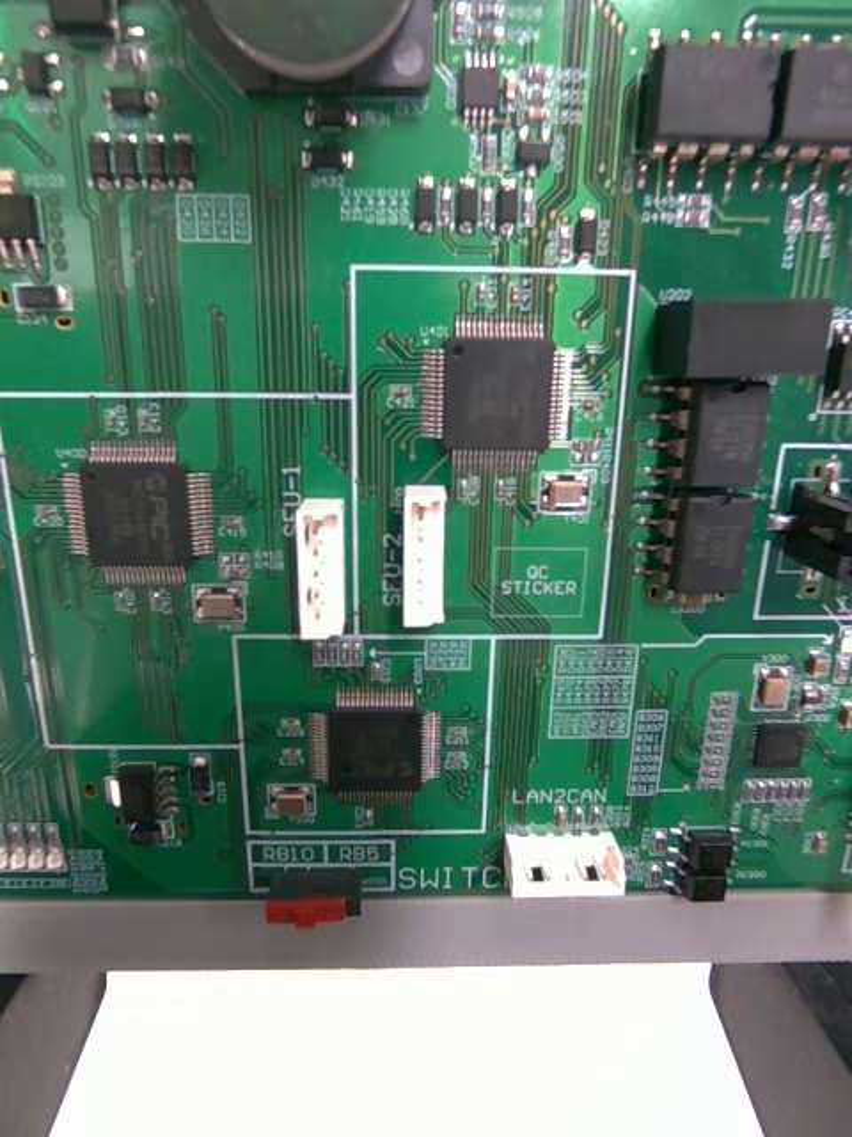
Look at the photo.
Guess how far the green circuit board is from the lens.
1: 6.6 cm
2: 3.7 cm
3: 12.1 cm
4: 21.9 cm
1
